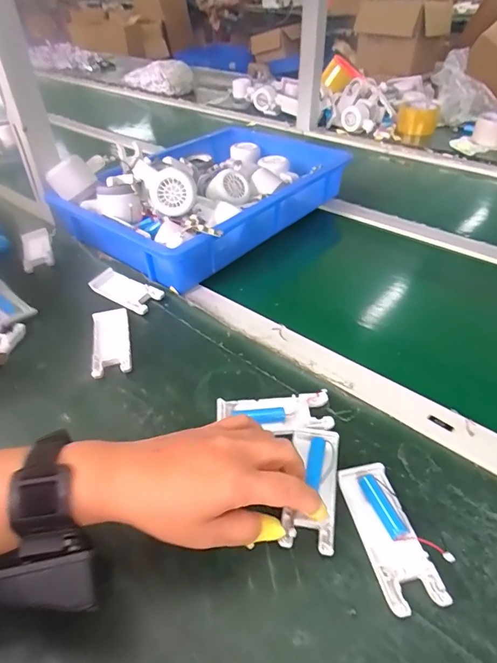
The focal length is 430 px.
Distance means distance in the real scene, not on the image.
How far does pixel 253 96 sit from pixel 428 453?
3.861 ft

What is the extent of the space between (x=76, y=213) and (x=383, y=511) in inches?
20.39

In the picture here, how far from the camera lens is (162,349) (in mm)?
484

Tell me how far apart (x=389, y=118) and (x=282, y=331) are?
2.866 ft

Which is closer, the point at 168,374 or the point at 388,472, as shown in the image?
the point at 388,472

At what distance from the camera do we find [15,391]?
442 mm

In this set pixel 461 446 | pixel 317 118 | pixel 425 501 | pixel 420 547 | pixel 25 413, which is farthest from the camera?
pixel 317 118

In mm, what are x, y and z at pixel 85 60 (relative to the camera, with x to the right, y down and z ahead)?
(-633, -1056, 1657)

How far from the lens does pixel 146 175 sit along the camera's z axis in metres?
0.554

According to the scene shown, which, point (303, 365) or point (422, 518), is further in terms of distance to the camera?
point (303, 365)

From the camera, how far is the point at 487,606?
0.946ft

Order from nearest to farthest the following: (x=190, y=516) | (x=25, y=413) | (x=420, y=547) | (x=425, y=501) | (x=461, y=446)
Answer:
1. (x=190, y=516)
2. (x=420, y=547)
3. (x=425, y=501)
4. (x=461, y=446)
5. (x=25, y=413)

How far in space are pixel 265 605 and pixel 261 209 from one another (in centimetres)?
45.4

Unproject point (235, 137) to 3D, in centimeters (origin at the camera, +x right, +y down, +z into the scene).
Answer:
(-2.5, -38.0, 83.4)

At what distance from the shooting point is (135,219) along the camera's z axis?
58.1 centimetres

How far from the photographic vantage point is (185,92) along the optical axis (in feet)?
4.358

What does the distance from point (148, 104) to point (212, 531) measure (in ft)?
4.542

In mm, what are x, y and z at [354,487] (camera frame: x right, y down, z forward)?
(87, 127, 347)

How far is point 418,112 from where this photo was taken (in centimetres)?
102.7

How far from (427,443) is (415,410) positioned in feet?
0.114

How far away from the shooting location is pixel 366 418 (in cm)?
40.9

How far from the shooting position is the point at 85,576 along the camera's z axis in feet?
0.813

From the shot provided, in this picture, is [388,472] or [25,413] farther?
[25,413]
